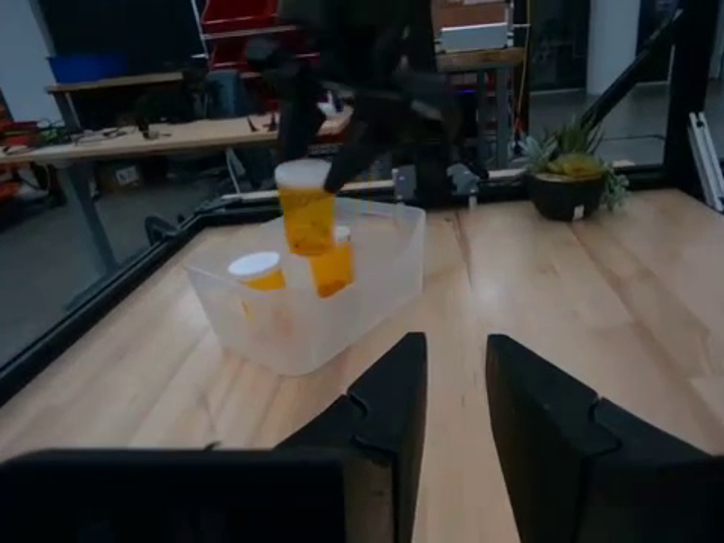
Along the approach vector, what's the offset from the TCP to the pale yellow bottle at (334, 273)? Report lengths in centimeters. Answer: 29.5
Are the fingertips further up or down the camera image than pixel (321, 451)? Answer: Up.
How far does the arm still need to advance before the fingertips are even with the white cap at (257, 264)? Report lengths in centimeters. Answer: 30.4
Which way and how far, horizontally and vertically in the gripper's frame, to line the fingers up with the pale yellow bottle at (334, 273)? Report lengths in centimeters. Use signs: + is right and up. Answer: -8.5, -8.4
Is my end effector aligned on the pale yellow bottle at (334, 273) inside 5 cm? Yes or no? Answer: No.
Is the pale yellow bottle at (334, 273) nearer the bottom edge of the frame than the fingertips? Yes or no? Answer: No.
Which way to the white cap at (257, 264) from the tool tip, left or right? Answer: left
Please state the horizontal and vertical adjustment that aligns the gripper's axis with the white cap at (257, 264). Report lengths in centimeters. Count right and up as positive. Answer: -15.3, -7.9
